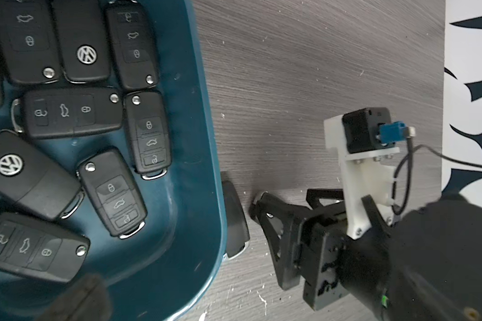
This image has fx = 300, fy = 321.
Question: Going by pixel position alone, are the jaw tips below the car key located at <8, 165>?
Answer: Yes.

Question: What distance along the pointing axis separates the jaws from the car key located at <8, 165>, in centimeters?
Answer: Around 9.4cm forward.

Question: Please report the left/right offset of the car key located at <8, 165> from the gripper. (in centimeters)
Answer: 14.5cm to the left, roughly.

